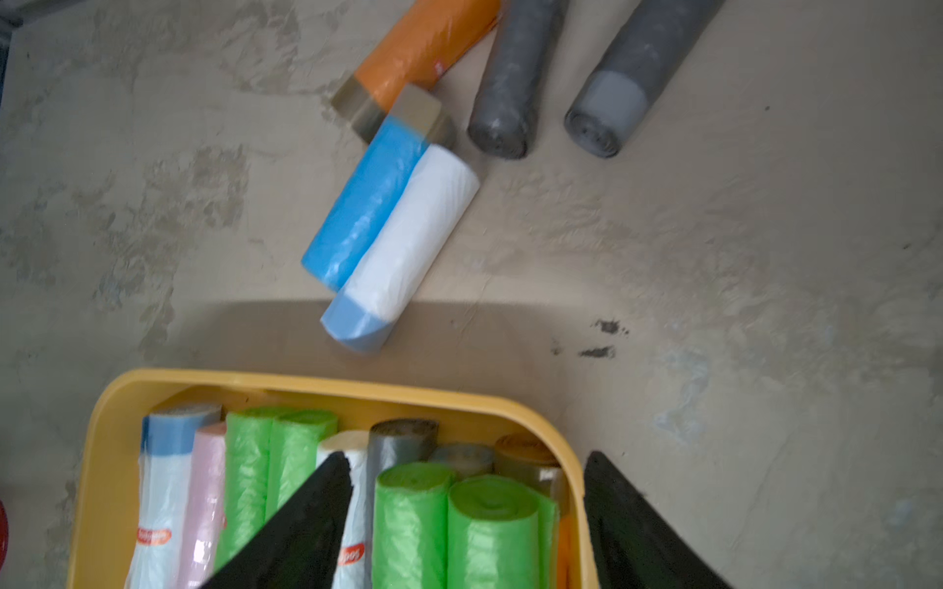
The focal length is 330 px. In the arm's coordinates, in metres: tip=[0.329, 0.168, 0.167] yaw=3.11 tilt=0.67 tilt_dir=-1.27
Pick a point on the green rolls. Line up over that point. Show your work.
Green rolls: at (490, 530)
Spot straight below the gripper: (505, 424)
Error right in the picture ≈ -0.006 m
Error up in the picture ≈ -0.043 m
Picture right, in the arm's axes = (cos(yaw), sin(yaw)) = (cos(3.11), sin(3.11)) = (-1.000, 0.032)
Picture up, in the arm's axes = (-sin(yaw), cos(yaw)) = (-0.032, -1.000)
Move = error right * picture right + error up * picture up = -0.006 * (-1.000, 0.032) + (-0.043) * (-0.032, -1.000) = (0.007, 0.043) m
Target = tip + move = (0.329, 0.168) + (0.007, 0.043) = (0.336, 0.211) m
Length of the move = sqrt(0.007^2 + 0.043^2) = 0.044 m
Already lined up (within 0.02 m)? 0.044 >= 0.02, so no
